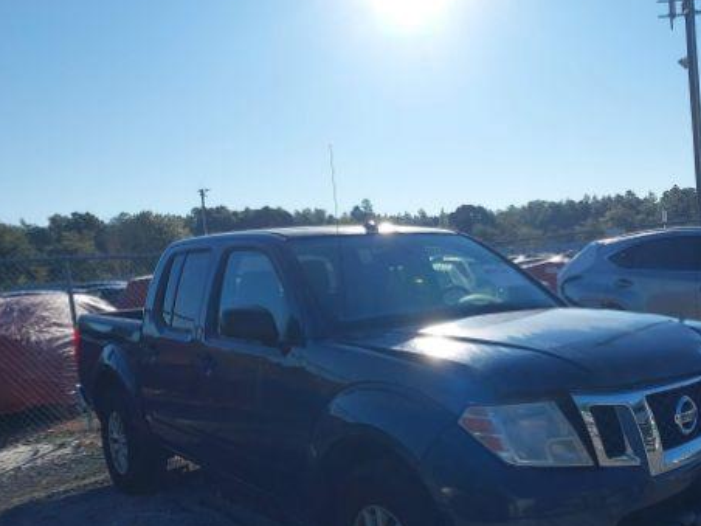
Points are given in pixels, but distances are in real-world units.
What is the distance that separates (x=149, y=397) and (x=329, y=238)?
79.0 inches

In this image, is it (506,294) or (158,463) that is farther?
(158,463)

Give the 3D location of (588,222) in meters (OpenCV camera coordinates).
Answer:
(9.52, -1.62, 30.70)

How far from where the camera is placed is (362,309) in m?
3.99

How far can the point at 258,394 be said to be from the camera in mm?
4117

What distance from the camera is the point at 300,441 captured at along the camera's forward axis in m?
3.76

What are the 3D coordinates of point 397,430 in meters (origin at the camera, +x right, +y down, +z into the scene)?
(0.19, 0.67, 3.07)

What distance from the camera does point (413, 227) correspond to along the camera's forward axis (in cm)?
495

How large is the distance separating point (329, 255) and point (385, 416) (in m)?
1.34

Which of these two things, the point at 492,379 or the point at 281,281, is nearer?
the point at 492,379

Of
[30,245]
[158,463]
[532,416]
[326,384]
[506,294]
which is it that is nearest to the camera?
[532,416]

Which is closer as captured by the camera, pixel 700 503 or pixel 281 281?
pixel 700 503

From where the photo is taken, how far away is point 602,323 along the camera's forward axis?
12.1 feet

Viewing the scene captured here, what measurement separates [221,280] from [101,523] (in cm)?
220

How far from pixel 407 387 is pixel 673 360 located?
1.14 m

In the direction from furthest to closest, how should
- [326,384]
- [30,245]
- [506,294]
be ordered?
[30,245] > [506,294] > [326,384]

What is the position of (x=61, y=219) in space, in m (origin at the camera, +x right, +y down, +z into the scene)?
(-23.95, -3.54, 67.12)

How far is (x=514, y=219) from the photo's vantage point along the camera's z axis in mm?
43592

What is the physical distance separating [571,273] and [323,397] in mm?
6559

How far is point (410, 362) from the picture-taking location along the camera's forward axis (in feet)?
10.6

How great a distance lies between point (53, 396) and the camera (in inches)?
384

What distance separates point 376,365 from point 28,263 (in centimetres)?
747

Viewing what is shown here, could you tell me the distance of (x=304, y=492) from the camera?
379 centimetres
